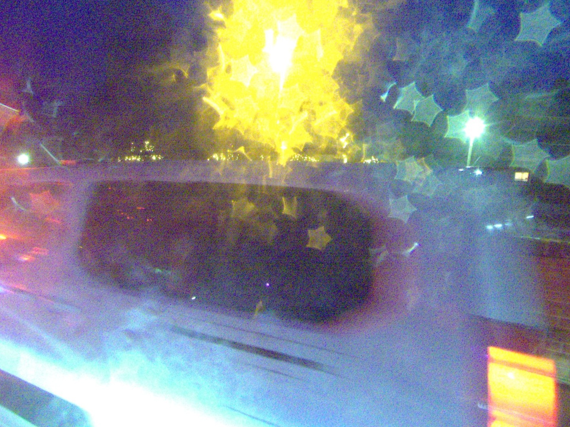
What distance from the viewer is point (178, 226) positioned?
168cm

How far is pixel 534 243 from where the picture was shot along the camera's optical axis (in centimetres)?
109

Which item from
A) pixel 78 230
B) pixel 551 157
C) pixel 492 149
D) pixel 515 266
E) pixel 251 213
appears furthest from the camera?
pixel 78 230

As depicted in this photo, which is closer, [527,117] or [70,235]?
[527,117]

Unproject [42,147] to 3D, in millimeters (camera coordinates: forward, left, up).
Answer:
(2253, 1400, 369)

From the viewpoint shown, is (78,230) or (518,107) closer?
(518,107)

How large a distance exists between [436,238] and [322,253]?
37cm

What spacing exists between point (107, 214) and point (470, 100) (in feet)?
5.55

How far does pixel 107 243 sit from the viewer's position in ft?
6.48

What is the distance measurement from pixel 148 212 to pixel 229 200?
458 millimetres

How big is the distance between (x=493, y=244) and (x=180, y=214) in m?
1.19

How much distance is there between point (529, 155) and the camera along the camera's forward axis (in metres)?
1.22

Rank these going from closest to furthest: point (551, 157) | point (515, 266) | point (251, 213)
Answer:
point (515, 266), point (551, 157), point (251, 213)

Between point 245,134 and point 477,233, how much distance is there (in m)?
0.99

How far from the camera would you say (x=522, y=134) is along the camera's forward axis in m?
1.25

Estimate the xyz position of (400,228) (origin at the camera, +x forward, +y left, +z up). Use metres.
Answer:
(1.33, -0.37, -0.05)

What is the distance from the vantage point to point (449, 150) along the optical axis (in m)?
1.36

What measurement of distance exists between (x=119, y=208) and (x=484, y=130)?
5.39 ft

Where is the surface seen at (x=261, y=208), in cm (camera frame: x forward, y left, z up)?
(156, 9, 2)

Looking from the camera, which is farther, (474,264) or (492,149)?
(492,149)

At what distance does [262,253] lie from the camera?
163cm

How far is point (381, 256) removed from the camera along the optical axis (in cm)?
123

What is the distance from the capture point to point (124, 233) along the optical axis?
6.33 feet
